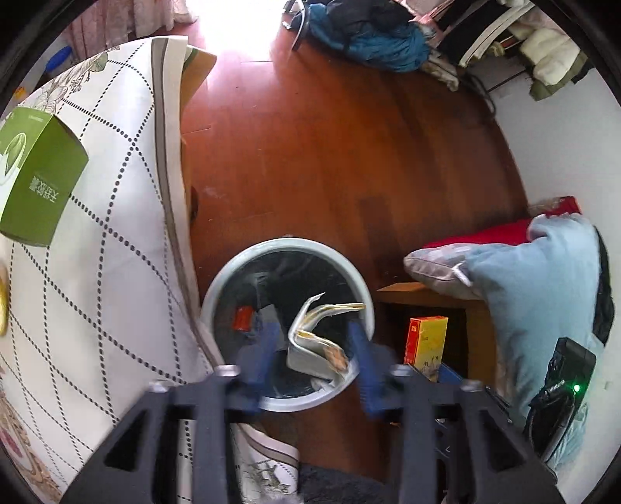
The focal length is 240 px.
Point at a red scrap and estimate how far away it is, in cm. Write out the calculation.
Position in the image: (243, 319)
Opposite edges: (240, 331), (246, 305)
Apparent size = √((246 − 240)² + (331 − 305)²) = 27 px
Real size ≈ 5.4 cm
Depth = focal length × real size / apparent size = 240 × 5.4 / 27 = 48.0 cm
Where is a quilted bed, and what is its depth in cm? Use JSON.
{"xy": [109, 233], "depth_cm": 10.4}
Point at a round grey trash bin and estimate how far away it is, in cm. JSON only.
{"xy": [229, 268], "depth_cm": 28.1}
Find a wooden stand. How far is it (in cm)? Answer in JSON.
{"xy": [427, 299], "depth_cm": 47.7}
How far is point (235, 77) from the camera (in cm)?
57.1
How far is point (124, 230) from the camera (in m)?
0.110
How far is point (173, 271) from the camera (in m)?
0.152
